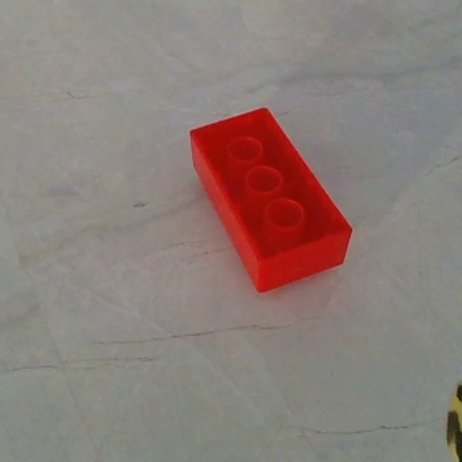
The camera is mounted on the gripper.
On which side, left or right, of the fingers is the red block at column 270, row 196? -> right
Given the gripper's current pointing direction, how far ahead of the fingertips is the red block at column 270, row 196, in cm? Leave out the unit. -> 9.5
